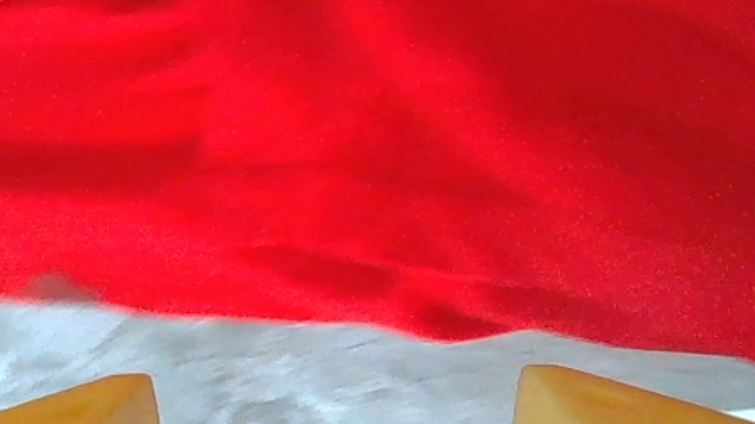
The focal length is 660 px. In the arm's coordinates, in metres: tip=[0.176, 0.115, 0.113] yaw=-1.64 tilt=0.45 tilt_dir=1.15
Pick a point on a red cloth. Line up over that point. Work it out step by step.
Red cloth: at (450, 41)
Spot straight below the gripper: (478, 192)
Gap right in the picture ~ -0.009 m
Gap up in the picture ~ 0.038 m
Picture right, in the arm's axes = (cos(yaw), sin(yaw)) = (cos(-1.64), sin(-1.64)) = (-0.069, -0.998)
Picture up, in the arm's axes = (-sin(yaw), cos(yaw)) = (0.998, -0.069)
Move = gap right * picture right + gap up * picture up = -0.009 * (-0.069, -0.998) + 0.038 * (0.998, -0.069) = (0.039, 0.006) m
New position = tip + move = (0.176, 0.115) + (0.039, 0.006) = (0.215, 0.121) m
Length of the move = sqrt(0.039**2 + 0.006**2) = 0.039 m
Lined up already (within 0.02 m)? 0.039 >= 0.02, so no
